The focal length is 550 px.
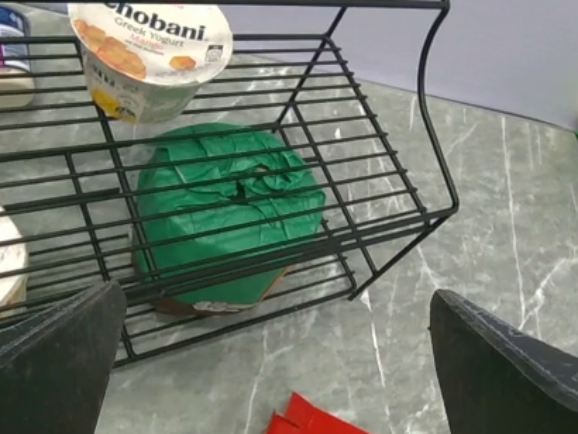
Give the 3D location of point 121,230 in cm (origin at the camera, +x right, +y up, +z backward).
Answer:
(-13.9, -1.1, -46.3)

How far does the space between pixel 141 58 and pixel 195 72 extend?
0.100 ft

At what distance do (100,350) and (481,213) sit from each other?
0.589m

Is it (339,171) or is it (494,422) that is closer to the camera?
(494,422)

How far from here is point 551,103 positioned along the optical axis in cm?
78.1

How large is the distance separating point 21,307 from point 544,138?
2.367 ft

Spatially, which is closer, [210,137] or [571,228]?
[210,137]

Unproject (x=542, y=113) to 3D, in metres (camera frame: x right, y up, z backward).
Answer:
(0.368, 0.151, -0.799)

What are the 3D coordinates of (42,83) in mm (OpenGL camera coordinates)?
(-218, 118, -492)

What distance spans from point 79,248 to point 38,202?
5.1cm

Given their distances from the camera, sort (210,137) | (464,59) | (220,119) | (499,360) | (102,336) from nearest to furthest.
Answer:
1. (499,360)
2. (102,336)
3. (210,137)
4. (220,119)
5. (464,59)

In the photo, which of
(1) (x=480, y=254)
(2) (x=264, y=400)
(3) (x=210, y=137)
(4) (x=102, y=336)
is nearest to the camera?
(4) (x=102, y=336)

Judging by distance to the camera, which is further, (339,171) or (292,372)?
(339,171)

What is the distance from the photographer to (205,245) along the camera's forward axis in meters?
0.352

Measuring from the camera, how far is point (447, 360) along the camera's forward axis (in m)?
0.129

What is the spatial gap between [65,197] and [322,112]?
30.1 centimetres

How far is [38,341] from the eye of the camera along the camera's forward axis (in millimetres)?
102

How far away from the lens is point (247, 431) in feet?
1.392

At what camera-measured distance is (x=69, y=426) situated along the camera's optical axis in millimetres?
115

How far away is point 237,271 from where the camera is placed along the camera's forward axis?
0.334 meters

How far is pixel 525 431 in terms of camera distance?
0.085m

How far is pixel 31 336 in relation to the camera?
103 mm

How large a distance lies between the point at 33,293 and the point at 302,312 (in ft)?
0.728
